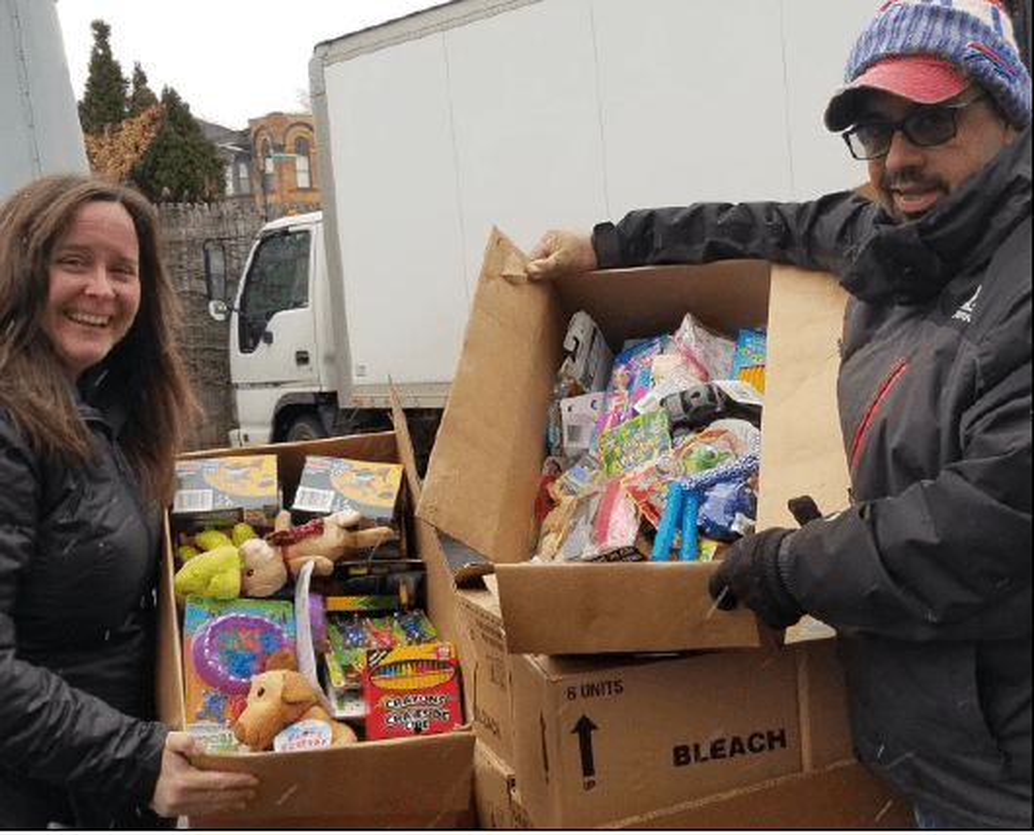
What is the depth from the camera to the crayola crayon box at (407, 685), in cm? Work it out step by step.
Edges: (363, 691), (461, 691)
Real size across the view ≈ 16.9 cm
Size in the image = 461 − 363 = 98 px
Focal length ≈ 1190 px
Distance from the camera = focal length × real size / size in the image = 1190 × 16.9 / 98 = 205.2 cm
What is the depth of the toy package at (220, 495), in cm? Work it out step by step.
Edges: (174, 491), (281, 491)
Real size across the view ≈ 23.2 cm
Size in the image = 281 − 174 = 107 px
Distance from the camera = focal length × real size / size in the image = 1190 × 23.2 / 107 = 258.0 cm
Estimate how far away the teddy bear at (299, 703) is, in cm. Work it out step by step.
Edges: (233, 731), (354, 732)
Real size across the view ≈ 20.4 cm
Size in the image = √((354 − 233)² + (732 − 731)²) = 121 px
Distance from the camera = focal length × real size / size in the image = 1190 × 20.4 / 121 = 200.6 cm
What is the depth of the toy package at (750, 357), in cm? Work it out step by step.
Edges: (762, 330), (756, 390)
Real size across the view ≈ 14.4 cm
Size in the image = √((762 − 756)² + (390 − 330)²) = 60 px
Distance from the camera = focal length × real size / size in the image = 1190 × 14.4 / 60 = 285.6 cm
